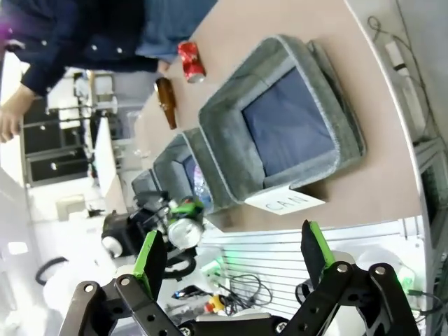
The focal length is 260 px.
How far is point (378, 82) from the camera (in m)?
0.319
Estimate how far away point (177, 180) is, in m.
0.870
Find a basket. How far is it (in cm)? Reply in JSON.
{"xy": [328, 105], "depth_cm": 32.0}
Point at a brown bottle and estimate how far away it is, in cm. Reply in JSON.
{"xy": [166, 103], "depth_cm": 83.7}
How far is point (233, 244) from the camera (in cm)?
98.4
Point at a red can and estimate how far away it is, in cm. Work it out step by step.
Location: (190, 59)
Edges: (182, 64), (200, 59)
Size in pixels = sqrt((200 - 182)**2 + (64 - 59)**2) = 19 px
Actual size ~ 5.2 cm
Depth = focal length * actual size / size in pixels = 260 * 5.2 / 19 = 71.2 cm
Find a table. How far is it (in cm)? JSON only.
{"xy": [272, 28], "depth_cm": 45.8}
